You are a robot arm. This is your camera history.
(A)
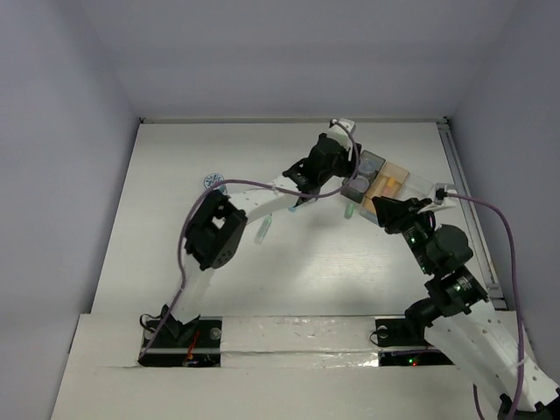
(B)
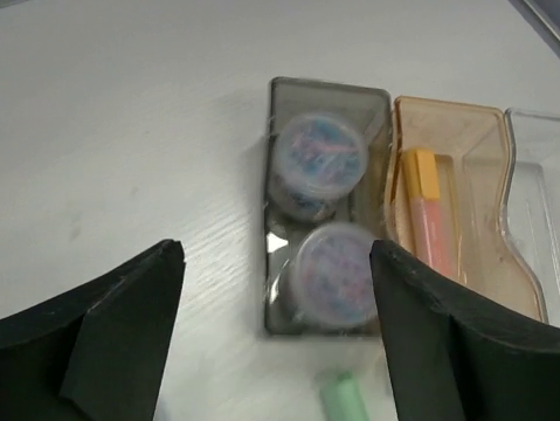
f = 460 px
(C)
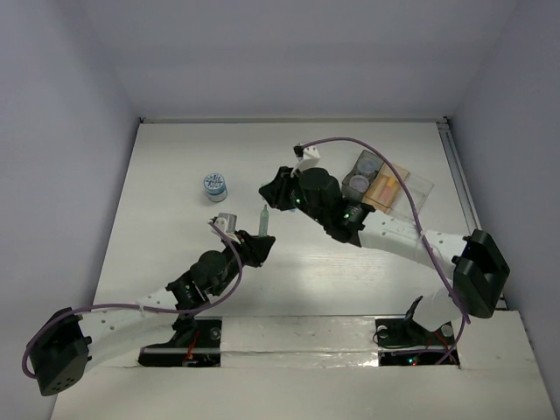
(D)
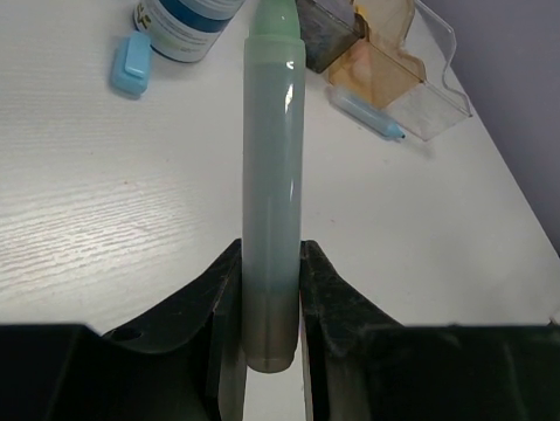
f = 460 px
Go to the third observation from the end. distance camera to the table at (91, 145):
12.6 in
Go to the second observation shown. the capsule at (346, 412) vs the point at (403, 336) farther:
The capsule at (346, 412)
